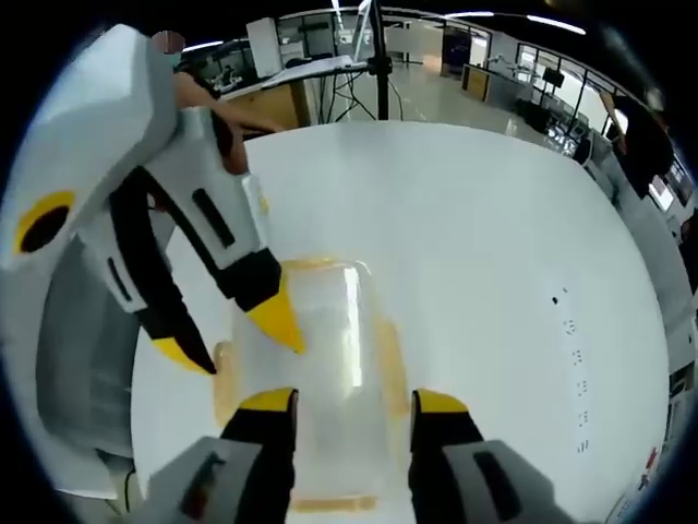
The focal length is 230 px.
Measure the straight-line distance from the worktop at x=492, y=240 to the container at x=323, y=361. I need it in mm. No need to be exact. Tell me briefly.
approx 255 millimeters
How far apart are pixel x=458, y=122 and pixel x=395, y=207 in real space, point to point in mm? No need to be exact. Tell me briefly.
Looks like 2949 millimeters.
how far apart pixel x=503, y=254 and pixel x=360, y=200
I need it in mm. No need to be exact. Tell me briefly.
roughly 208 millimeters
